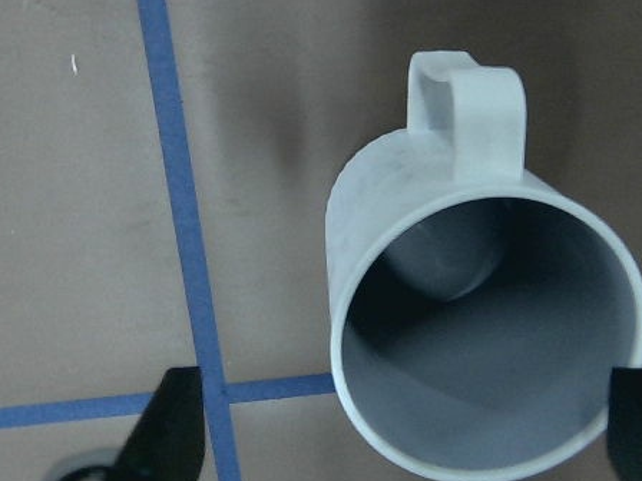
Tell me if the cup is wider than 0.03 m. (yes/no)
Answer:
Yes
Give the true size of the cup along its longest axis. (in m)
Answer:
0.123 m
